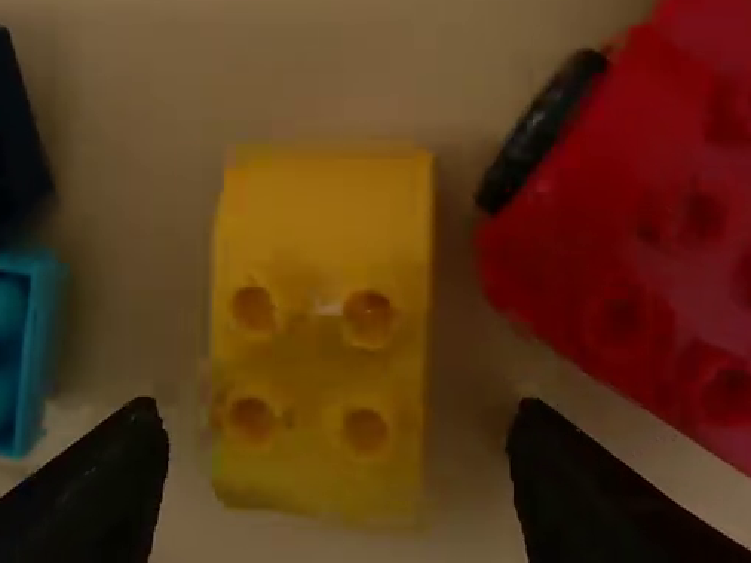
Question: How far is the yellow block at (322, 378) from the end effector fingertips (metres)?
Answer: roughly 0.018 m

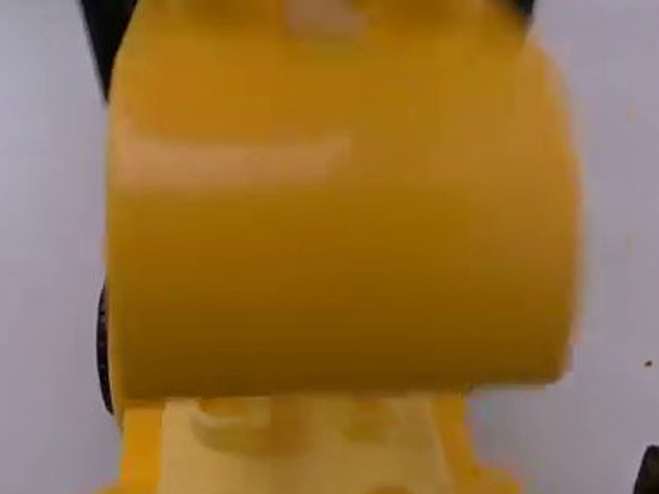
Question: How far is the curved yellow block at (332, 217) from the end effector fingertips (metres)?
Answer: roughly 0.060 m

